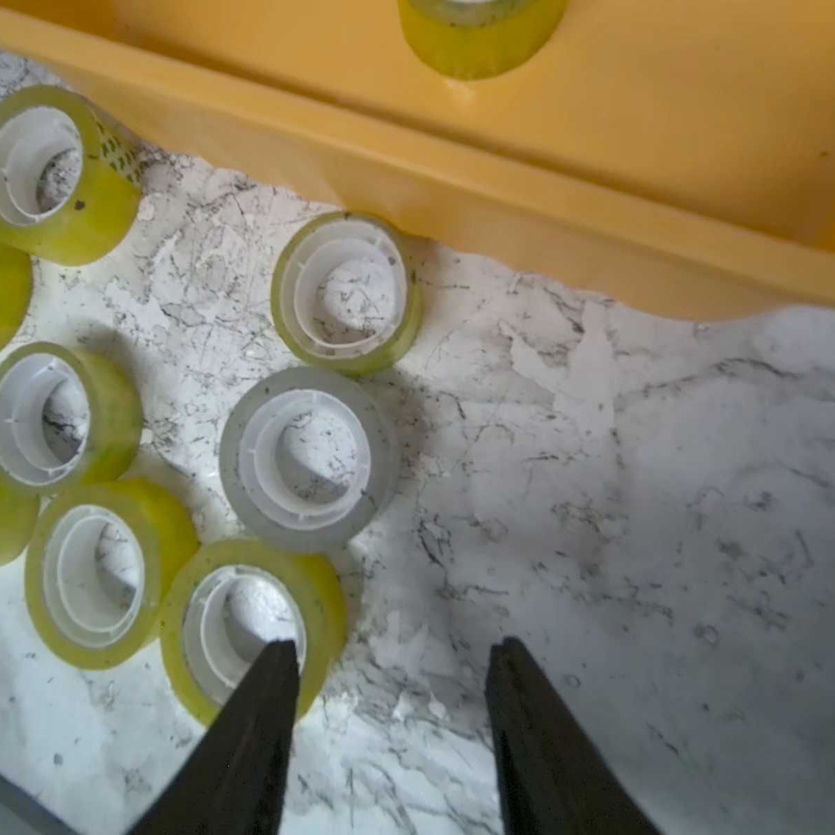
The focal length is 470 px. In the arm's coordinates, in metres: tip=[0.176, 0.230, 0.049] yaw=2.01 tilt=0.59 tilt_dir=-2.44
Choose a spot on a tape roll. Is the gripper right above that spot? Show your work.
Tape roll: at (44, 131)
Spot straight below the gripper: (420, 614)
Gap right in the image ≈ -0.121 m
Gap up in the image ≈ 0.139 m
Image right, in the arm's axes = (cos(yaw), sin(yaw)) = (cos(2.01), sin(2.01)) = (-0.425, 0.905)
Image up, in the arm's axes = (-sin(yaw), cos(yaw)) = (-0.905, -0.425)
Move = gap right × image right + gap up × image up = -0.121 × (-0.425, 0.905) + 0.139 × (-0.905, -0.425) = (-0.074, -0.169) m
Target = tip + move = (0.176, 0.230) + (-0.074, -0.169) = (0.102, 0.061) m
Distance to move = √((-0.074)² + (-0.169)²) = 0.184 m
Lined up (within 0.02 m)? 0.184 ≥ 0.02, so no
